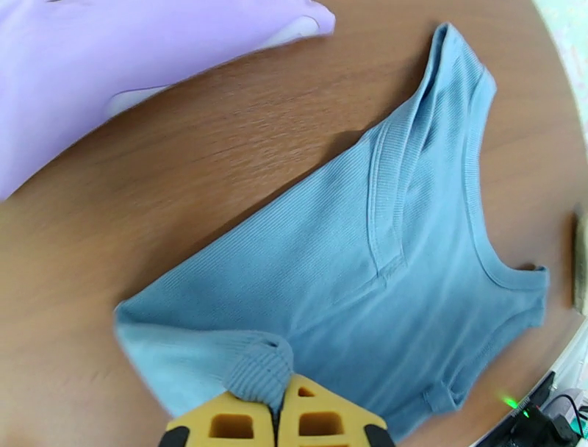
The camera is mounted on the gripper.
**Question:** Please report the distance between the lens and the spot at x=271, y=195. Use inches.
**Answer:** Roughly 7.1 inches.

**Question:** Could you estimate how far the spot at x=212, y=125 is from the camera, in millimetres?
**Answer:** Roughly 168 millimetres.

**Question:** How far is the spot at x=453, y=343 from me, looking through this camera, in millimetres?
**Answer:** Roughly 218 millimetres.

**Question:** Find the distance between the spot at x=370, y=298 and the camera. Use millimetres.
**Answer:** Roughly 197 millimetres.

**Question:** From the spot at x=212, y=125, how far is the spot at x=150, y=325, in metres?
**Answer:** Roughly 0.122 metres.

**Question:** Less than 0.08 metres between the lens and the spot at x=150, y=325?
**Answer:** No.

